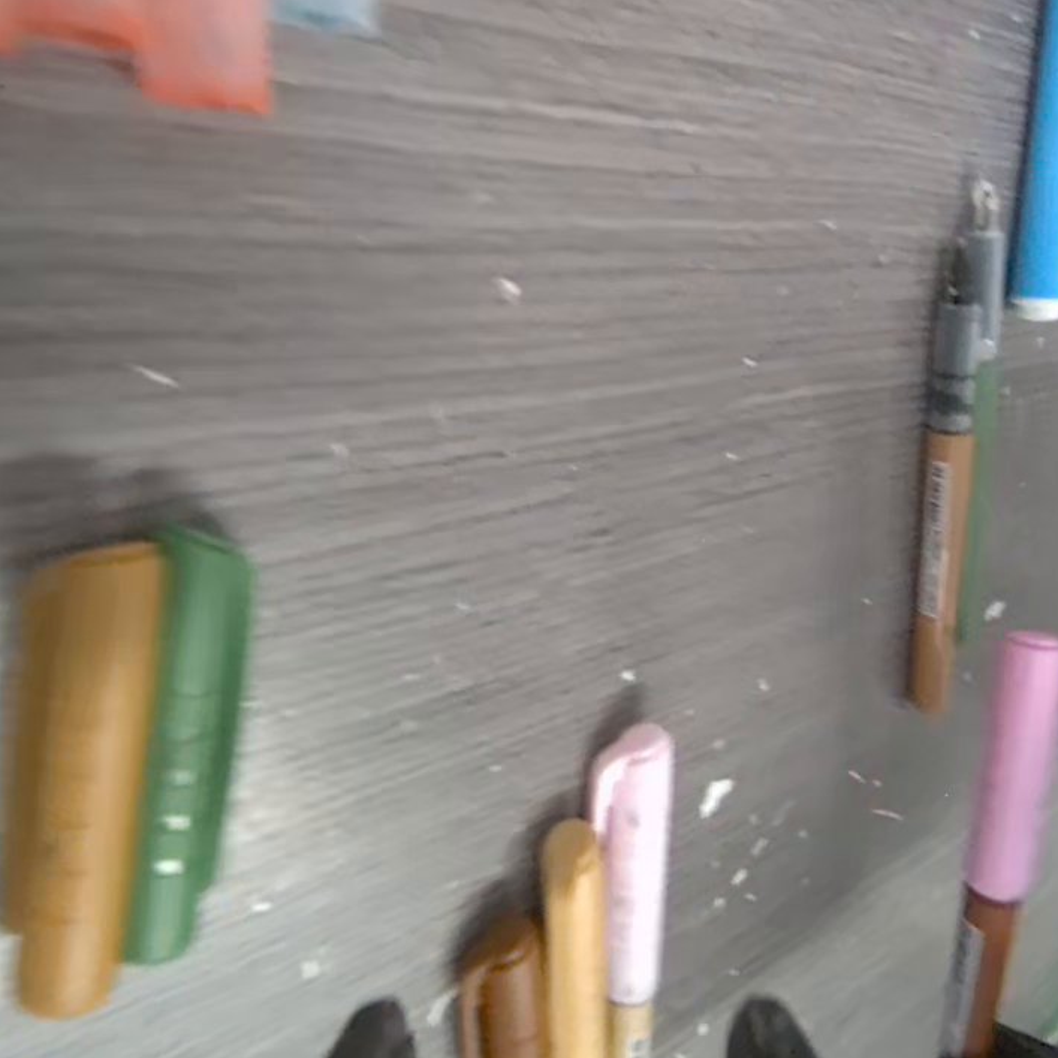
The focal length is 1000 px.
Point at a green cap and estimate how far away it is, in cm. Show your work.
Position in the image: (198, 740)
Edges: (173, 960), (210, 525)
Apparent size = sqrt((210 - 173)^2 + (960 - 525)^2) = 437 px
Real size ≈ 5.9 cm
Distance from the camera = focal length * real size / apparent size = 1000 * 5.9 / 437 = 13.5 cm
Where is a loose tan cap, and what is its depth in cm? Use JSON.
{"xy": [86, 769], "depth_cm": 12.6}
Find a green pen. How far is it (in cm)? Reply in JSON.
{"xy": [976, 531], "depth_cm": 28.3}
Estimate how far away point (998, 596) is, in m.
0.327
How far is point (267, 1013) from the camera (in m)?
0.169
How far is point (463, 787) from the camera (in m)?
0.189
